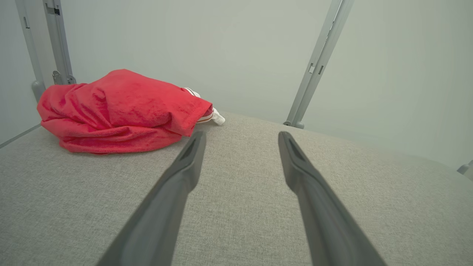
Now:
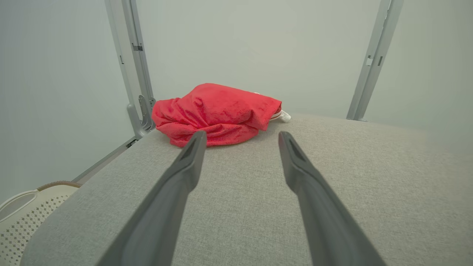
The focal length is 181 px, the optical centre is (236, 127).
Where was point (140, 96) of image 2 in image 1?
[55, 72]
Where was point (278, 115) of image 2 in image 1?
[209, 118]
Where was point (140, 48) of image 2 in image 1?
[57, 12]
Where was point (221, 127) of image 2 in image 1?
[128, 130]
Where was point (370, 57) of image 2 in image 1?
[312, 65]
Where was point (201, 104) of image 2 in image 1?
[103, 98]
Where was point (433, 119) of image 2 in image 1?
[357, 128]
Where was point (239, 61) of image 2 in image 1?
[182, 47]
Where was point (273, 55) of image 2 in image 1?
[220, 47]
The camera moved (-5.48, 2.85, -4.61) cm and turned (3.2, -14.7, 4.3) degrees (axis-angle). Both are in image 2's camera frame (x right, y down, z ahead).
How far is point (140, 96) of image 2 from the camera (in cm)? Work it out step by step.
In image 1: (55, 72)
Lens distortion: too large to triangulate
Estimated depth ≈ 92.1 cm
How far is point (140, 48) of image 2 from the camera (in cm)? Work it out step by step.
In image 1: (57, 12)
Lens distortion: too large to triangulate
Estimated depth ≈ 86.1 cm
